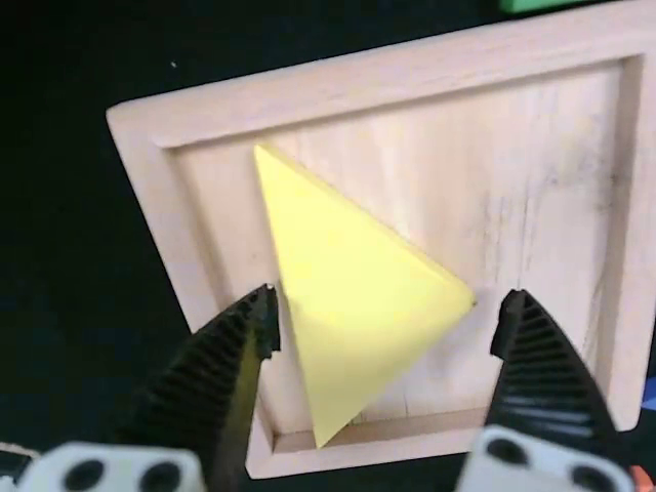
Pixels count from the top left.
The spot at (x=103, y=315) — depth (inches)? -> roughly 5.8in
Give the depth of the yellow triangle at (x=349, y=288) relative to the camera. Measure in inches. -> roughly 5.4in
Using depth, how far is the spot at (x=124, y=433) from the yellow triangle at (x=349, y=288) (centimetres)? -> roughly 7.3cm
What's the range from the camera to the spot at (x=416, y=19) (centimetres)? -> roughly 11.3cm
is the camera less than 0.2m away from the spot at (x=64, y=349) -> yes
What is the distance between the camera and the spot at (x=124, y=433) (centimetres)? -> roughly 8.2cm
